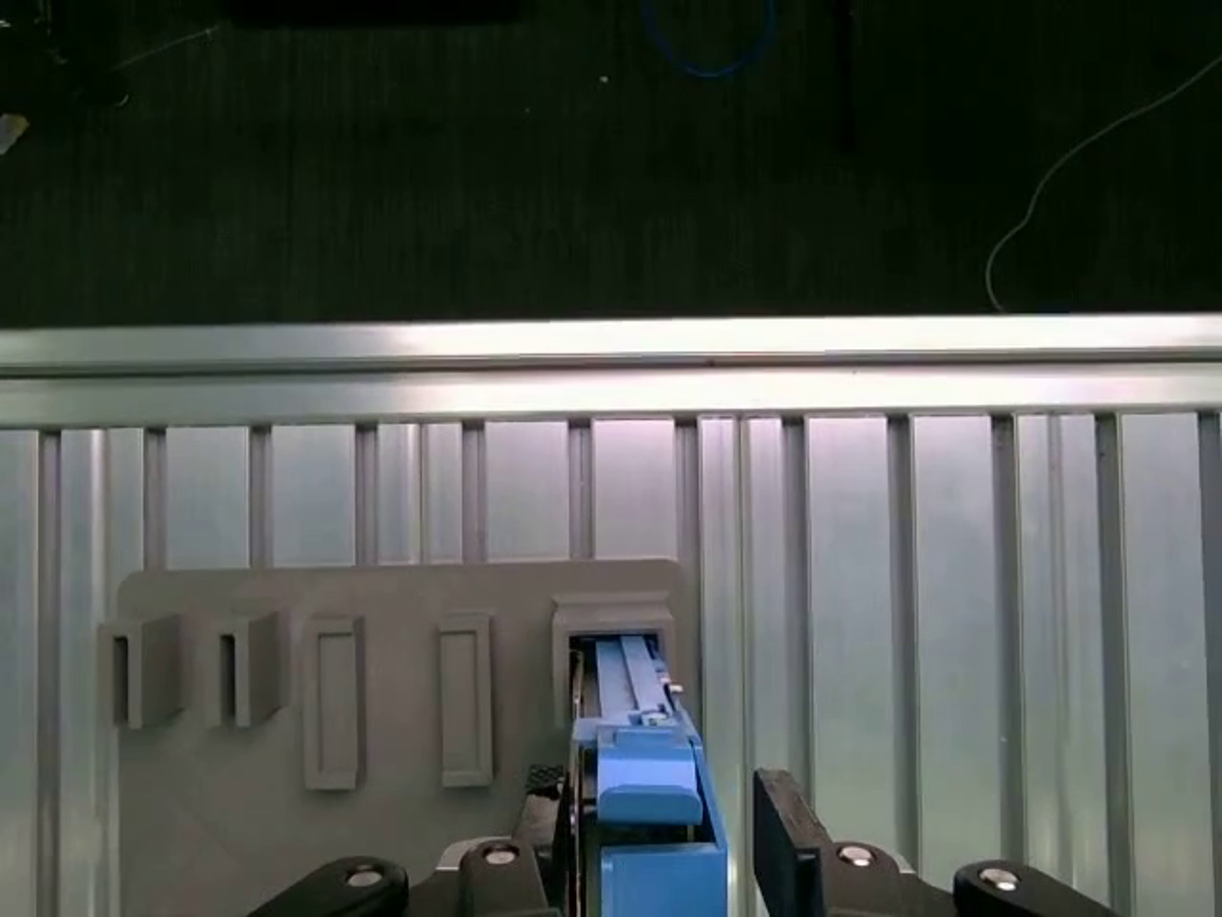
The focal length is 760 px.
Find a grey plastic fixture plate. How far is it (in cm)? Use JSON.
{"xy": [308, 717], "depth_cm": 26.1}
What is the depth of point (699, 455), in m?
0.28
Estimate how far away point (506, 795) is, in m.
0.27
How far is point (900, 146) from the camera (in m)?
1.12
